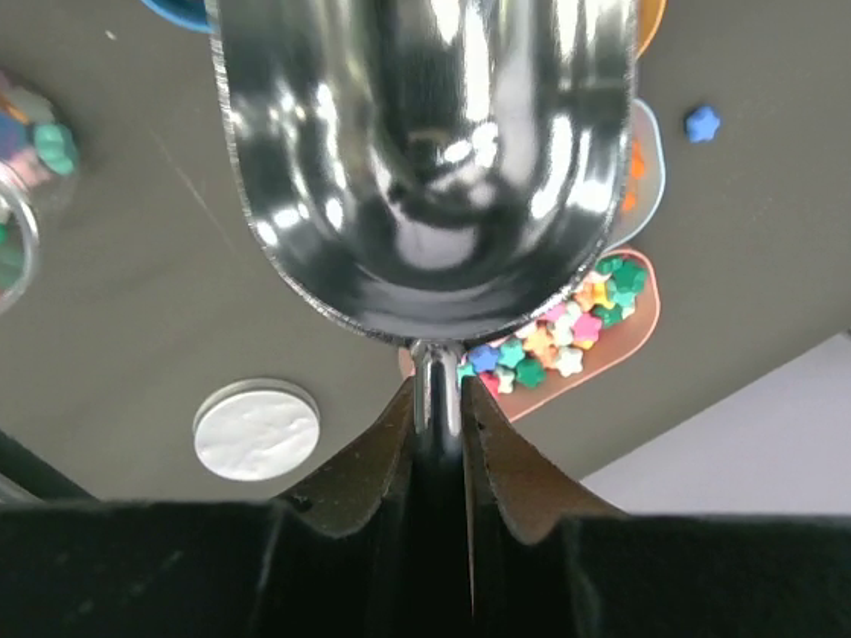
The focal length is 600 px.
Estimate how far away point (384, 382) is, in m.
0.45
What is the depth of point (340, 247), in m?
0.09
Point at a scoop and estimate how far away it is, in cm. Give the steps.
Position in the image: (425, 92)
Endpoints: (239, 182), (621, 182)
Span in pixels = 621 - 239 = 382 px
Physical span ≈ 5.9 cm
Depth = focal length * physical span / span in pixels = 600 * 5.9 / 382 = 9.3 cm
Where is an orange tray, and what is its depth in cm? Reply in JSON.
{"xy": [624, 338], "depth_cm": 45.6}
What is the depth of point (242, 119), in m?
0.09
